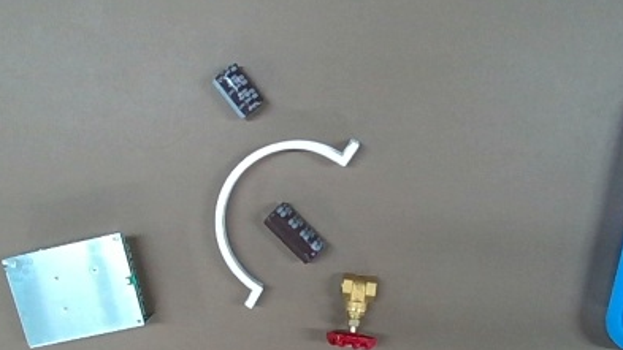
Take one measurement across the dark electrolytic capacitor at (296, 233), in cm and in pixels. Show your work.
True size ≈ 6.1 cm
Opposite edges: (274, 211), (317, 255)
Size in the image = √((317 - 274)² + (255 - 211)²) = 62 px
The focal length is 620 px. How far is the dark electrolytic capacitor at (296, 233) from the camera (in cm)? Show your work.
Distance from the camera = focal length · true size / size in the image = 620 · 6.1 / 62 = 61.0 cm
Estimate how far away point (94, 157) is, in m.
0.639
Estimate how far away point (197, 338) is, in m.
0.669
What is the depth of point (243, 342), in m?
0.667
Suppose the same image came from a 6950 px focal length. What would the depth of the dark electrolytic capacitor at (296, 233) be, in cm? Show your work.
Distance from the camera = focal length · true size / size in the image = 6950 · 6.1 / 62 = 683.8 cm
